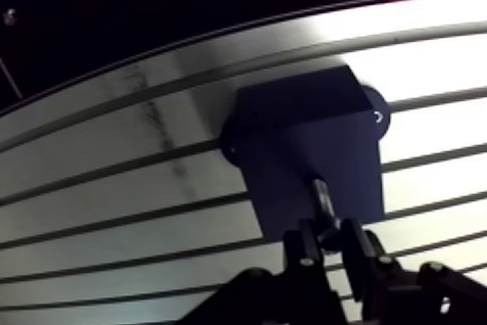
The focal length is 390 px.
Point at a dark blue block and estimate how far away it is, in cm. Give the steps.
Position in the image: (282, 124)
Endpoints: (236, 167), (380, 139)
Size in the image = √((380 − 236)² + (167 − 139)²) = 147 px
Actual size ≈ 7.7 cm
Depth = focal length × actual size / size in the image = 390 × 7.7 / 147 = 20.4 cm
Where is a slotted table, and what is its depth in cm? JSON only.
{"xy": [463, 112], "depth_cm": 25.8}
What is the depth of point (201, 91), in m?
0.252
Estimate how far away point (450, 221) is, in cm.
32.2
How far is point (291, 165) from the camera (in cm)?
20.4
